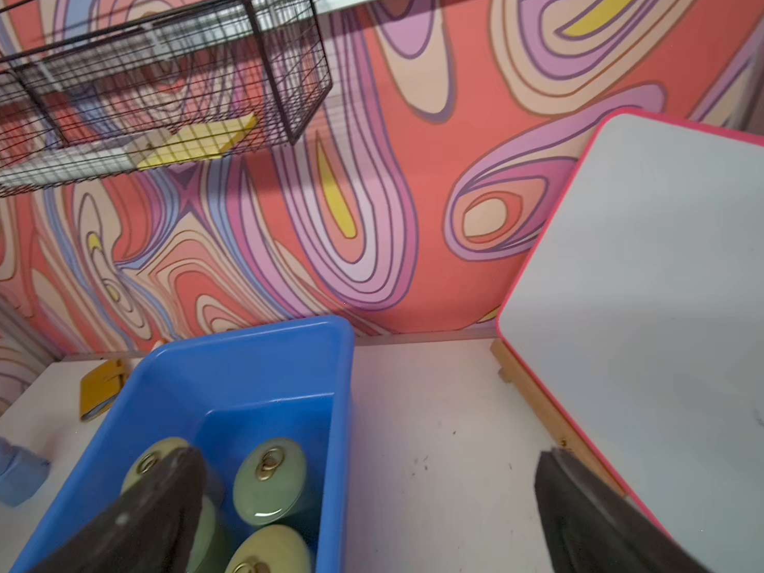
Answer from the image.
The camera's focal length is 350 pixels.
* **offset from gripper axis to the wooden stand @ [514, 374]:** Right: 16.8 cm, down: 21.1 cm.
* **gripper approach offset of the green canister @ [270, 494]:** 15.7 cm.
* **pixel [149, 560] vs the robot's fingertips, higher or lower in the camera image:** Lower.
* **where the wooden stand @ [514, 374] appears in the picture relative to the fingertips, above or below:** Above.
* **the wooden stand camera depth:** 43.0 cm.
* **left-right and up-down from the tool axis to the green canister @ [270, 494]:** Left: 10.9 cm, down: 25.8 cm.
